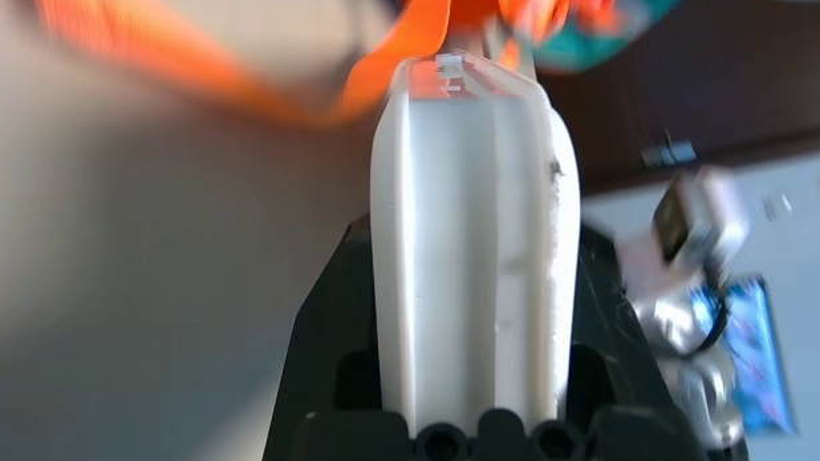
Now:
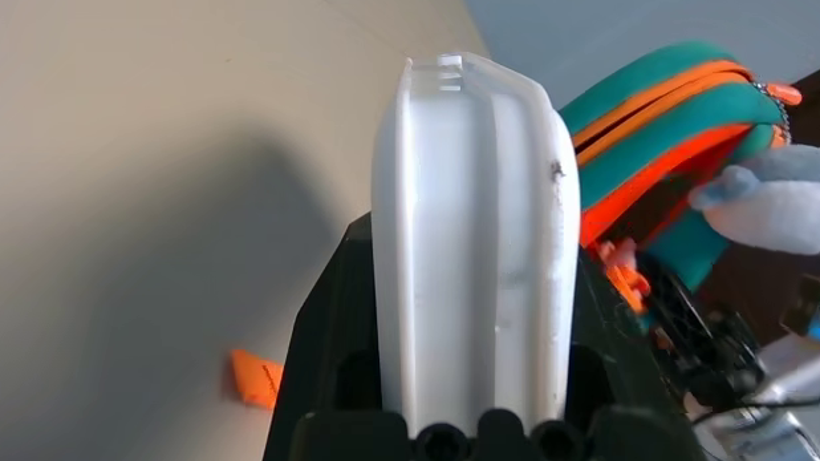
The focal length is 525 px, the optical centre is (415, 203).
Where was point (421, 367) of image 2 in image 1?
moved
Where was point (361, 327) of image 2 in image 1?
on the gripper
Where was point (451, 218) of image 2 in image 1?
moved
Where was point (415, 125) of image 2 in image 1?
moved
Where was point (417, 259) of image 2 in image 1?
moved
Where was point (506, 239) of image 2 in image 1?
moved
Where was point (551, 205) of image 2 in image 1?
moved
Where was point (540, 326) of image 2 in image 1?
moved
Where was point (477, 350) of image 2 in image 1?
moved
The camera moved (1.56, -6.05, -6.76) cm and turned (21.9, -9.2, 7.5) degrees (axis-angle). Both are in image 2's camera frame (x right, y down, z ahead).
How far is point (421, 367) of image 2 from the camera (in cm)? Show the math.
Same point in image 1: it moved, so can't triangulate
Estimated depth ≈ 7.1 cm
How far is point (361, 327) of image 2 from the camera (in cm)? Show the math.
Same point in image 1: it moves with the camera, so can't triangulate
Estimated depth ≈ 7.7 cm
